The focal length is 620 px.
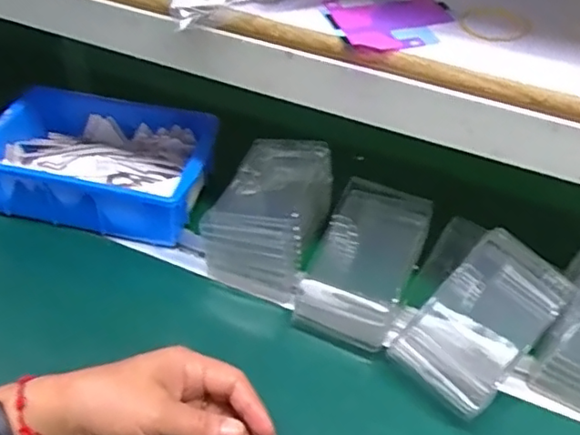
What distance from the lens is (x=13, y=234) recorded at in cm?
54.4

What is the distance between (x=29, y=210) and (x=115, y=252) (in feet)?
0.285

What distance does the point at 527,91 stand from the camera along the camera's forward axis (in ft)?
1.162

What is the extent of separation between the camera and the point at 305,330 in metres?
0.487

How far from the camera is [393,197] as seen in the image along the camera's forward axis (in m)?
0.520

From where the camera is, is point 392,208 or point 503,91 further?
point 392,208

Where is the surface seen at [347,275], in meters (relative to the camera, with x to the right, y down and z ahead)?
(0.049, 0.049, 0.527)

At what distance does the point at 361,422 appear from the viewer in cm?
44.3

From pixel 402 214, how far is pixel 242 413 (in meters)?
0.215

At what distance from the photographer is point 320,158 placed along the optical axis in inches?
20.76

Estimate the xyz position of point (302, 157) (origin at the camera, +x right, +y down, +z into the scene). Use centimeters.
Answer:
(1.1, -5.1, 52.5)

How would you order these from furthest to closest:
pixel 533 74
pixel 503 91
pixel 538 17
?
pixel 538 17 → pixel 533 74 → pixel 503 91

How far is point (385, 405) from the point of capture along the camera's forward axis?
0.452 m

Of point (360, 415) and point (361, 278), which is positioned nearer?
point (360, 415)

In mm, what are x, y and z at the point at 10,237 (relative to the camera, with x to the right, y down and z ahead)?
(-250, 18, 543)

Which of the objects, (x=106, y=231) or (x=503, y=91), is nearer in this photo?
(x=503, y=91)

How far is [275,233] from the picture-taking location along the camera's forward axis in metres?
0.479

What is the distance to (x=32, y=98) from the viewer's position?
0.576 metres

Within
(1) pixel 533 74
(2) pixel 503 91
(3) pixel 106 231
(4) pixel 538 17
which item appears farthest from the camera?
(3) pixel 106 231

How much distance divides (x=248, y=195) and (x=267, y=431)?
196 mm

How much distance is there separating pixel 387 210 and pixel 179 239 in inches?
7.16

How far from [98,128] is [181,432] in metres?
0.344

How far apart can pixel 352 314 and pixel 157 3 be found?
0.264 m
